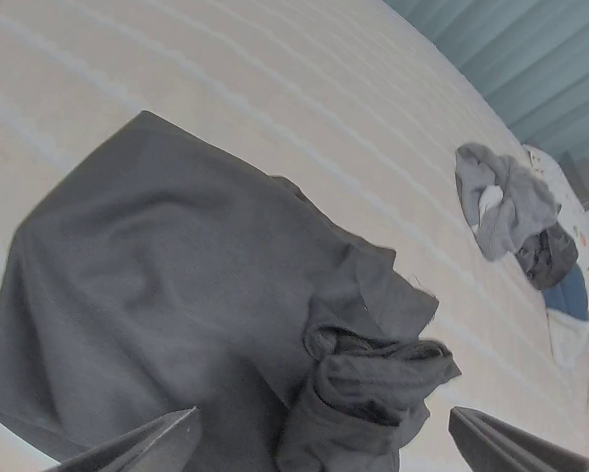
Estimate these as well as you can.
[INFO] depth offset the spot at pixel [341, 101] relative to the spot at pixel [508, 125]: -871 millimetres
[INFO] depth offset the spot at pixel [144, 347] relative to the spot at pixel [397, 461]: -36 millimetres
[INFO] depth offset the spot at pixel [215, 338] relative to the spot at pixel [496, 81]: -941 millimetres
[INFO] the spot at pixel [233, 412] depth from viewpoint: 134 millimetres
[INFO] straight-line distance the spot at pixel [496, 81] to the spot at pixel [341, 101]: 1365 millimetres
